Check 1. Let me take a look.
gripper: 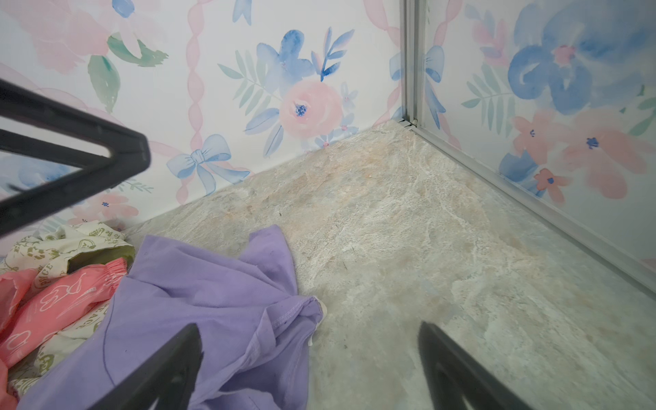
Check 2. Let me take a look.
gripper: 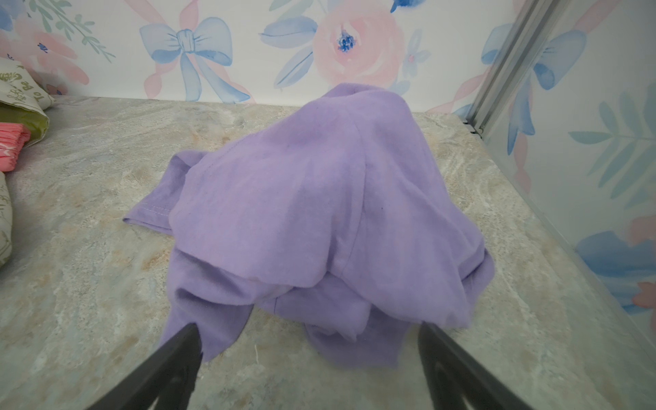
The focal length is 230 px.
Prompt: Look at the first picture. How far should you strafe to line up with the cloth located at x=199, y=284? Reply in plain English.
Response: Around 5.4 in left.

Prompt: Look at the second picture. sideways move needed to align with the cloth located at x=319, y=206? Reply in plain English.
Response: Should be 0.3 in right.

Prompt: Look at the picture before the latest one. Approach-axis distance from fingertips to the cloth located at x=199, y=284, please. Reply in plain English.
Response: Roughly 6.2 in.

